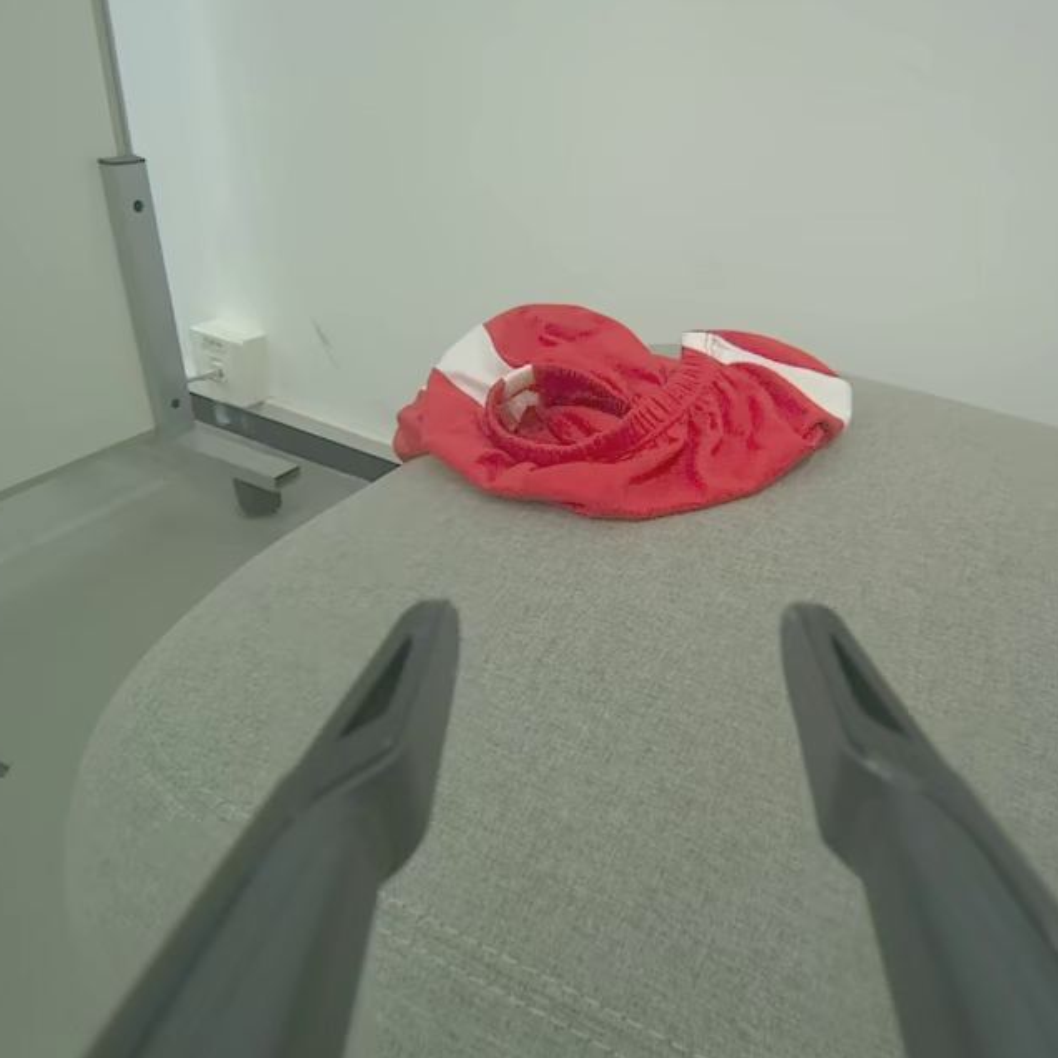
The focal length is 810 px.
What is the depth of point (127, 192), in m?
0.80
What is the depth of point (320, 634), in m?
0.31
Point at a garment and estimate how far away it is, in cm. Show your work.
Position in the image: (608, 430)
Endpoints: (426, 386), (817, 447)
Size in the image = √((817 - 426)² + (447 - 386)²) = 396 px
Actual size ≈ 20.8 cm
Depth = focal length × actual size / size in the image = 810 × 20.8 / 396 = 42.5 cm
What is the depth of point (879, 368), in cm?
72.3
